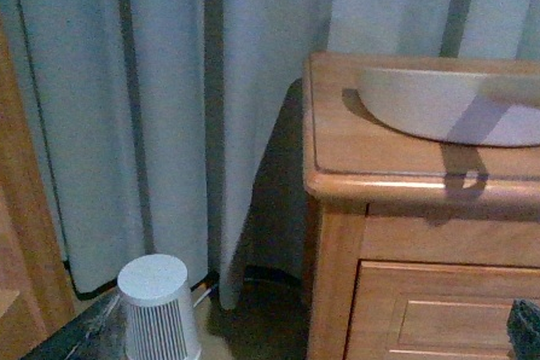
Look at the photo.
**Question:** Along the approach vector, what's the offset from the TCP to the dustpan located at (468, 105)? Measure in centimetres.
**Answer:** around 31.0 centimetres

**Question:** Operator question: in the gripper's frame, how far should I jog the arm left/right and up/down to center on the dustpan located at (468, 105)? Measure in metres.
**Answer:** 0.152 metres to the right, 0.053 metres down

